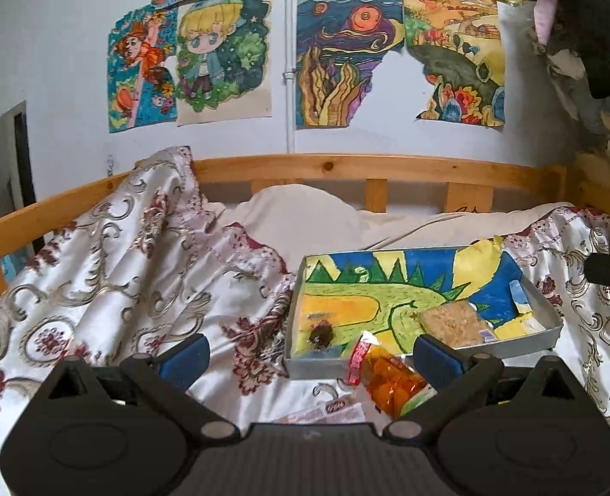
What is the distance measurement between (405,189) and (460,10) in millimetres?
509

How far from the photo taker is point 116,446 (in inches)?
1.80

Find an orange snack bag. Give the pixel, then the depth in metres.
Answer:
[389, 381], 0.292 metres

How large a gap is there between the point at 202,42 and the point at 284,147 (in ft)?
1.217

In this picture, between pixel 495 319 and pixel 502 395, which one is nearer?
pixel 502 395

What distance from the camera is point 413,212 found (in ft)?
2.349

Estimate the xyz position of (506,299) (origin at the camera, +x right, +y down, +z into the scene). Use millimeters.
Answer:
(309, 77, 416)

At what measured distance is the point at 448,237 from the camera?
58.8cm

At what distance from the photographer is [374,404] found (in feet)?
0.850

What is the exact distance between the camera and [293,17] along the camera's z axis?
0.632 metres

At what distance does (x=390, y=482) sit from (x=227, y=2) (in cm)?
92.1

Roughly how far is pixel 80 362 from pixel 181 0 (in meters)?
0.944

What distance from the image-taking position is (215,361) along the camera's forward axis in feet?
1.047

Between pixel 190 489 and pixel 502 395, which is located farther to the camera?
pixel 502 395

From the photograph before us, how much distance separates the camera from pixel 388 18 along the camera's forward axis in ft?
1.984

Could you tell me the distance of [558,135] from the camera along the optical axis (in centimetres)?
62.2

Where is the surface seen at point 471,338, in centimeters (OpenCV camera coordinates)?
(20.0, 10.7, 33.5)

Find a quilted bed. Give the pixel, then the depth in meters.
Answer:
[94,288], 0.358 meters

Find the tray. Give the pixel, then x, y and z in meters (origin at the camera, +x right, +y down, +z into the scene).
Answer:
(521,342), at (0.258, 0.111, 0.305)

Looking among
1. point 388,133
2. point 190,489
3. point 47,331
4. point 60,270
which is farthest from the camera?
point 388,133
